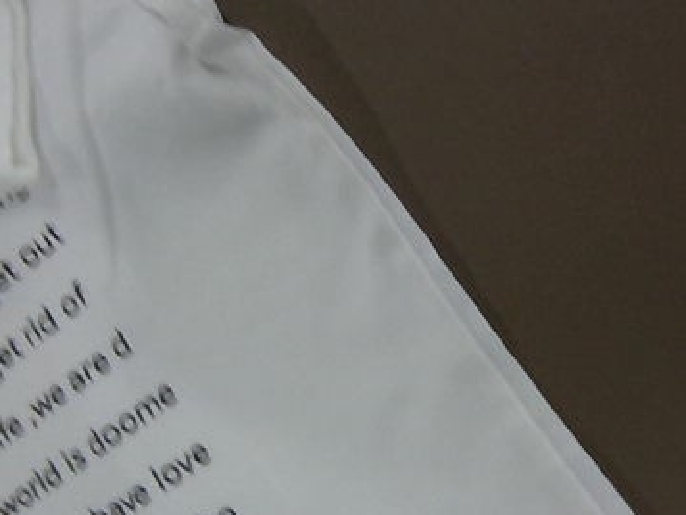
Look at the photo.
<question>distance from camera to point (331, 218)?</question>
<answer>270 millimetres</answer>
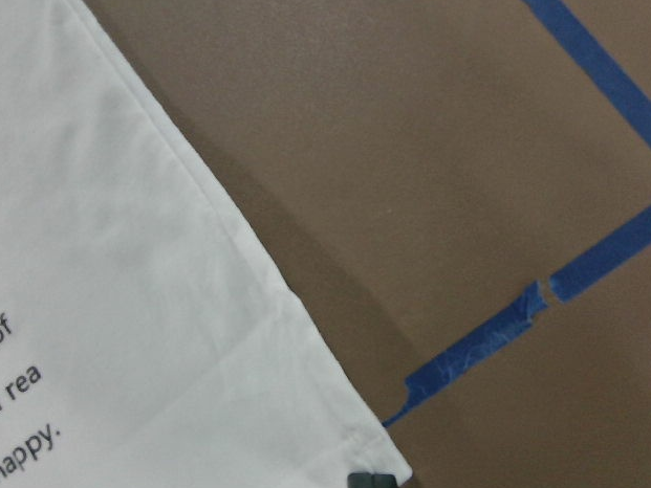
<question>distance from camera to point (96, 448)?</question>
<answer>185 millimetres</answer>
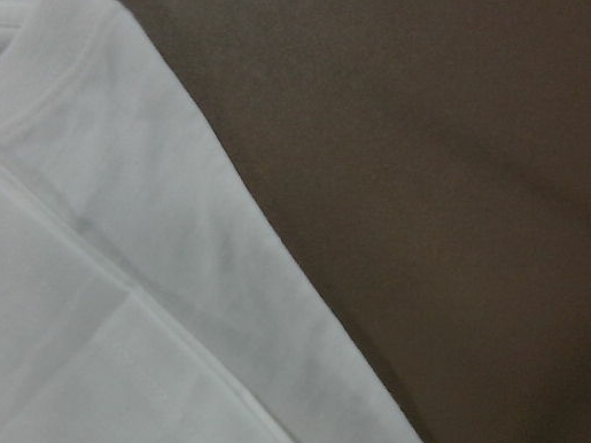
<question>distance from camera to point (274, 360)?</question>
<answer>158 millimetres</answer>
